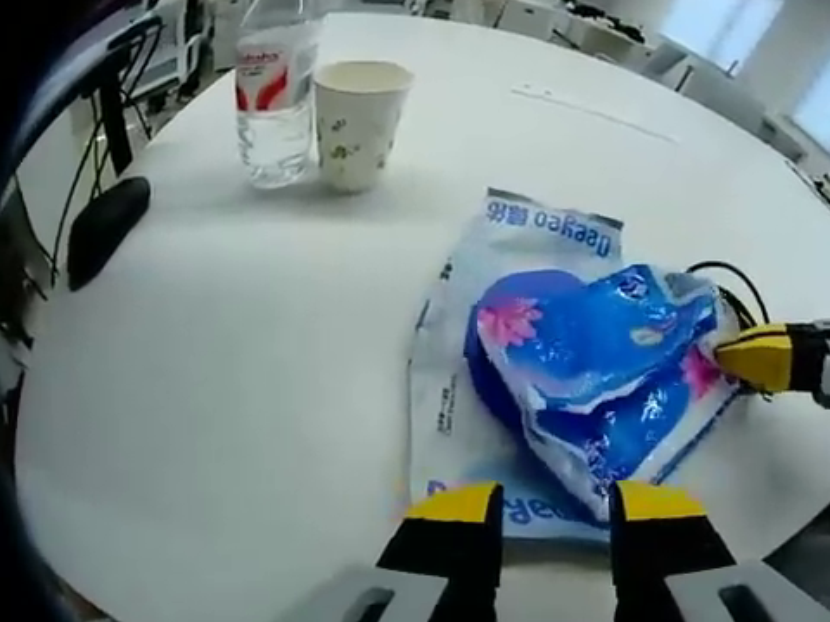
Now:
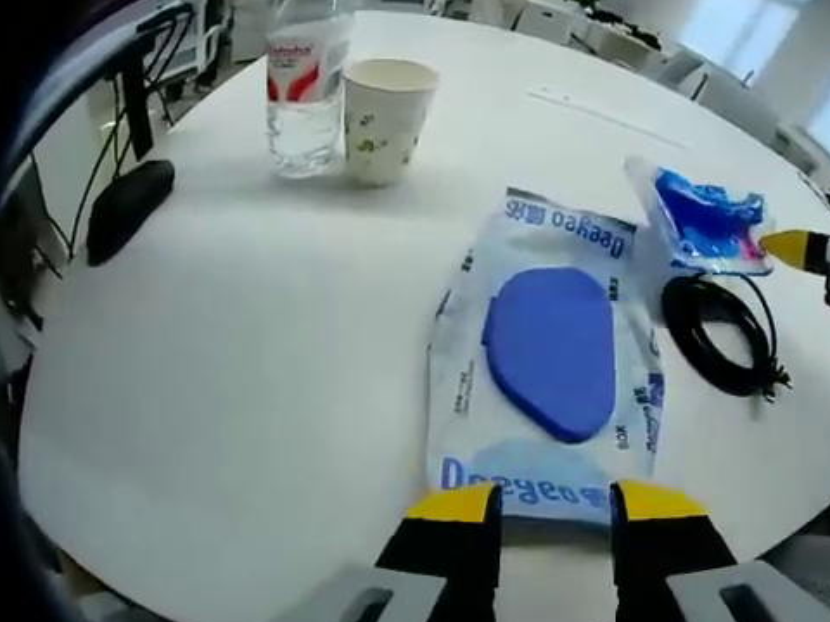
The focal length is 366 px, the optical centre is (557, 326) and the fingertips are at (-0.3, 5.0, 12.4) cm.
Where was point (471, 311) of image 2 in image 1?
[451, 323]
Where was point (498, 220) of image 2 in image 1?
[480, 222]
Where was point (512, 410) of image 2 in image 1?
[498, 426]
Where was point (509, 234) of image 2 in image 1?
[491, 237]
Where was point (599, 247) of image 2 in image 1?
[584, 247]
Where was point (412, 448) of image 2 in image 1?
[397, 465]
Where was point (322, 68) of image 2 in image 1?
[291, 73]
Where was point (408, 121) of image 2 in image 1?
[382, 124]
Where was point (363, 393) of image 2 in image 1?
[344, 411]
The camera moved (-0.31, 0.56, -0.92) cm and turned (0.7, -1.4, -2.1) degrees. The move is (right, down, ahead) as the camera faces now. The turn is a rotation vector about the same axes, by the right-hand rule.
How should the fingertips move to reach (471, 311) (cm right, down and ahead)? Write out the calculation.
Match in image 1: (451, 323)
Lens distortion: too large to triangulate
Depth by eye ≈ 18.6 cm
Right of the camera = (x − centre x) × depth / focal length = (471 − 557) × 18.6 / 366 = -4.4 cm
Down from the camera = (y − centre y) × depth / focal length = (311 − 326) × 18.6 / 366 = -0.8 cm
From the fingertips = (right, down, depth) − fingertips = (-4.4, -0.8, 18.6) − (-0.3, 5.0, 12.4) = (-4.1, -5.8, 6.2) cm
If I closed now, would that point be between the fingertips? no
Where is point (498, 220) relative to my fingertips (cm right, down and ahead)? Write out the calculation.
Match in image 1: (480, 222)
Lens distortion: small
Corrected for the turn = (480, 222) rotated by (-0.7, 1.4, 2.1) degrees = (493, 225)
Parallax in x = 493 − 498 = -5 px, too small to triangulate
Depth by eye ≈ 23.3 cm
Right of the camera ≈ -3.9 cm
Down from the camera ≈ -7.0 cm
From the fingertips = (right, down, depth) − fingertips = (-3.9, -7.0, 23.3) − (-0.3, 5.0, 12.4) = (-3.6, -12.0, 10.9) cm
If I closed now, would that point be between the fingertips? no
